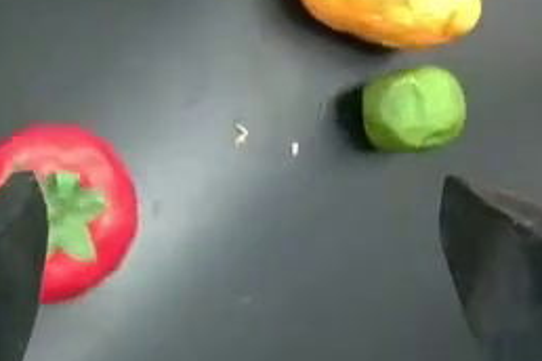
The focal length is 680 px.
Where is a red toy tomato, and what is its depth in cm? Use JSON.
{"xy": [57, 152], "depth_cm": 25.6}
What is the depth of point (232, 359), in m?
0.320
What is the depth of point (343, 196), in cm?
35.2
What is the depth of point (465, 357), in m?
0.358
